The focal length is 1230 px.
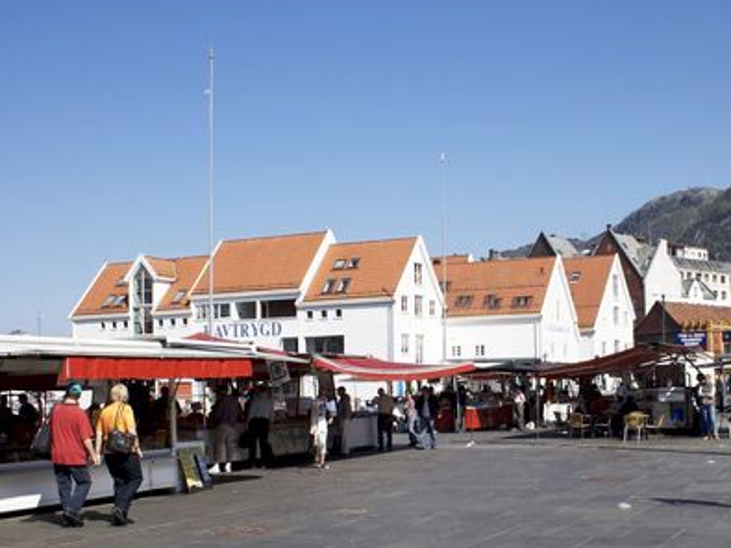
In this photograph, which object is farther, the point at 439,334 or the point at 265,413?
the point at 439,334

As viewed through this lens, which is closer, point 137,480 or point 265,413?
point 137,480

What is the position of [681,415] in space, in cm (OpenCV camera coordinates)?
(897, 401, 3451)

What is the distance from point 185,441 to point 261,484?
5.14 ft

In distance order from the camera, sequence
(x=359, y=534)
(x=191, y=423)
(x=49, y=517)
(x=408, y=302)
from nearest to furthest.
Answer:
1. (x=359, y=534)
2. (x=49, y=517)
3. (x=191, y=423)
4. (x=408, y=302)

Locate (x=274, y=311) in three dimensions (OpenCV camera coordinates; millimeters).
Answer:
(-5624, 2359, 76359)

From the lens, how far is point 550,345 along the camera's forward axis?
77981 millimetres

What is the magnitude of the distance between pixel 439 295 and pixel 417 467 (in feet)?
171

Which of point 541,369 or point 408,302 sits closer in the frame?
point 541,369

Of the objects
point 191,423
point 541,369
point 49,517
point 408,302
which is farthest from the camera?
point 408,302

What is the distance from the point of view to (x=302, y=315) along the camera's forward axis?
244 ft

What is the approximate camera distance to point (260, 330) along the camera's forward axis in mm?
74433

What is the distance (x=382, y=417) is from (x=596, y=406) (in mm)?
8193

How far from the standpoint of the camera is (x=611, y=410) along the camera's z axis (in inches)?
1392

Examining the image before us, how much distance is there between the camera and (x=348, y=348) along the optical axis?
72.3 meters

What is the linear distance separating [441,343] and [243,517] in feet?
199

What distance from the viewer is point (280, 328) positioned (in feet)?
245

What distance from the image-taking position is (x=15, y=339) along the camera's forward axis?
1731 cm

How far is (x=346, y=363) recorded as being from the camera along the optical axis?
93.9 ft

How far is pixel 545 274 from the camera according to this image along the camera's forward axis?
258 feet

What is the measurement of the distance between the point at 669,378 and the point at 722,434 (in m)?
6.47

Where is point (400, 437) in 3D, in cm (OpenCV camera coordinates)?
(117, 546, 4085)

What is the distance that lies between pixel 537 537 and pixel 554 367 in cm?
2750
